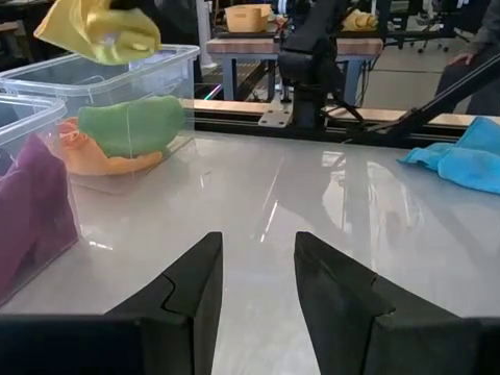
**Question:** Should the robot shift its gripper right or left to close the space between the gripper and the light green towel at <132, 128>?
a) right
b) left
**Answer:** b

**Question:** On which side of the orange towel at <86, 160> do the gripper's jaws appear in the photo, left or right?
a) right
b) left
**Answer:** a

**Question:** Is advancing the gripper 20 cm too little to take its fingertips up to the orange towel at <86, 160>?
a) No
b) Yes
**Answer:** b

